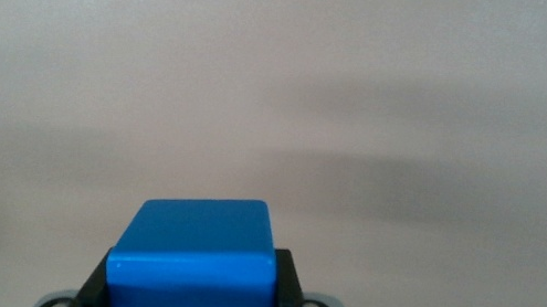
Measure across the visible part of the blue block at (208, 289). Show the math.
Physical span ≈ 5.0 cm
Endpoints: (109, 289), (274, 289)
Apparent span = 274 - 109 = 165 px
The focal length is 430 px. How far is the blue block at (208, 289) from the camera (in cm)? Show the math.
Depth = focal length * physical span / apparent span = 430 * 5.0 / 165 = 13.0 cm
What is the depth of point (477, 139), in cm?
36.0
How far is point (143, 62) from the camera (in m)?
0.37
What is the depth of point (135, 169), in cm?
39.6
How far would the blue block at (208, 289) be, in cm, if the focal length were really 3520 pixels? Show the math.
Depth = focal length * physical span / apparent span = 3520 * 5.0 / 165 = 106.7 cm
